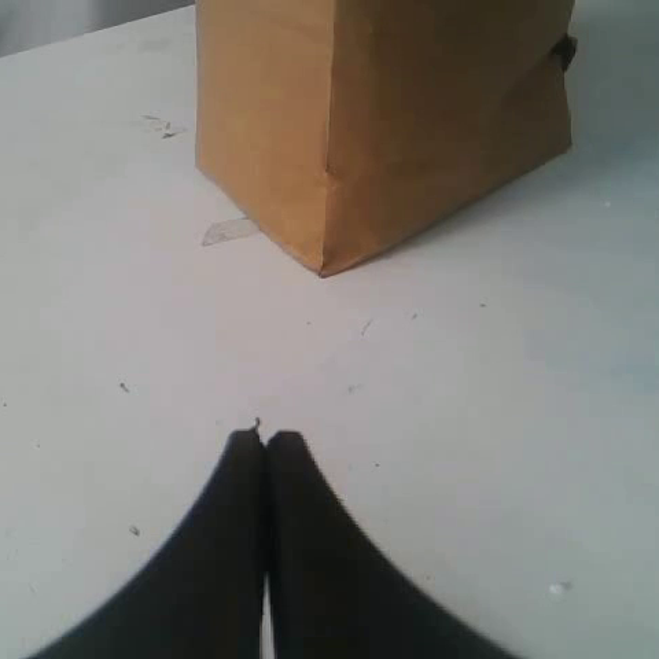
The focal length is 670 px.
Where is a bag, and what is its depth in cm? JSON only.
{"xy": [359, 117], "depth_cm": 32.6}
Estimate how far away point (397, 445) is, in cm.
28.6
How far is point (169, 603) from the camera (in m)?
0.068
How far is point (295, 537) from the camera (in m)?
0.082
